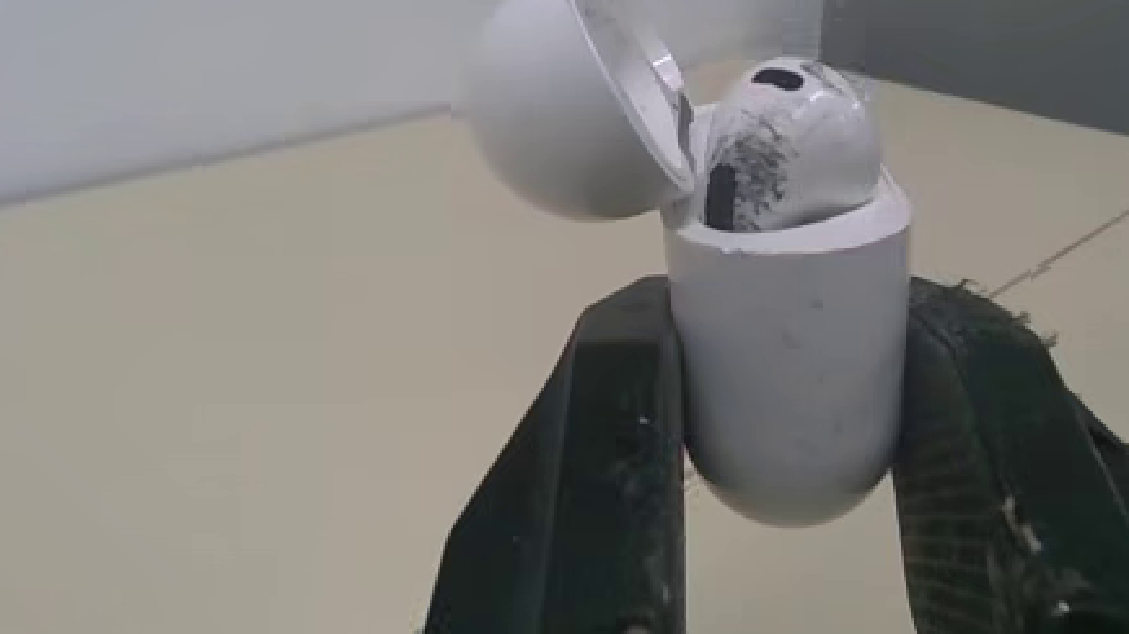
depth at the earbud:
76 mm
the earbud width estimate:
13 mm
